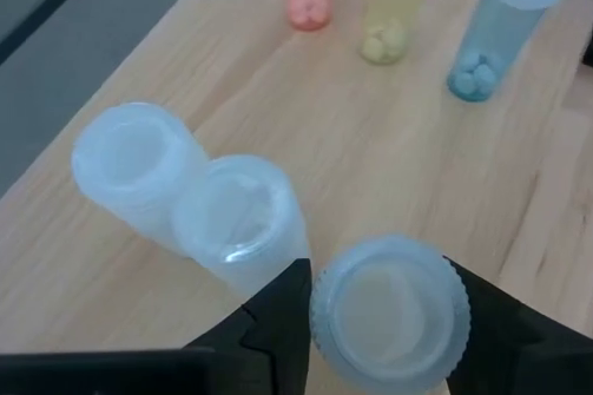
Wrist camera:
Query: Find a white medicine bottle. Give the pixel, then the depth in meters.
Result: column 389, row 310, 0.07m
